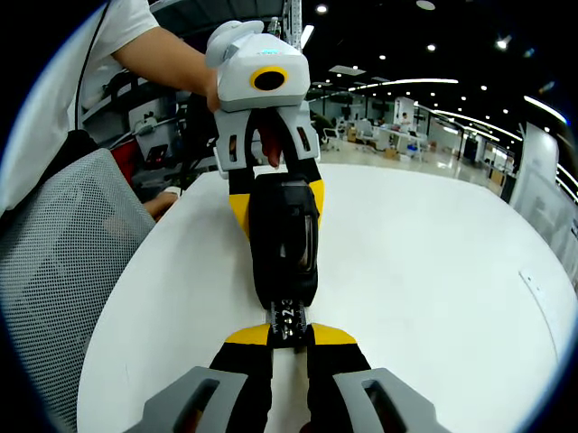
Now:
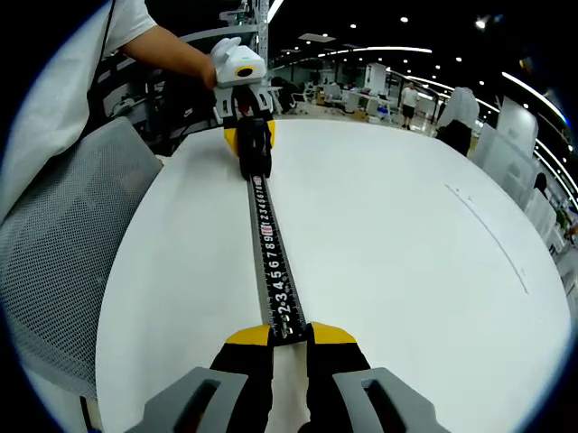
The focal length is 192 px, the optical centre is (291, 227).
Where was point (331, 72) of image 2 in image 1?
[361, 107]
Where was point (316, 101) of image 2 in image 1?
[347, 137]
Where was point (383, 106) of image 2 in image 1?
[413, 144]
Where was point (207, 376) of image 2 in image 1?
on the gripper
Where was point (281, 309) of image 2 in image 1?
moved
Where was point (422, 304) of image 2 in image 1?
out of view
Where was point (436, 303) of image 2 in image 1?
out of view
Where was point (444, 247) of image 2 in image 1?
out of view
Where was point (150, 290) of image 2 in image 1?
out of view
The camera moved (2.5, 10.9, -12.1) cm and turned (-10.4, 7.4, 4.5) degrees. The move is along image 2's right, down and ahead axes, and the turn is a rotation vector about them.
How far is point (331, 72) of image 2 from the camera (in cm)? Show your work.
Same point in image 1: (361, 107)
Lens distortion: too large to triangulate
Depth ≈ 401.1 cm
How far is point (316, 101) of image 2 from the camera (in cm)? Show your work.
Same point in image 1: (347, 137)
Lens distortion: too large to triangulate
Depth ≈ 415.2 cm
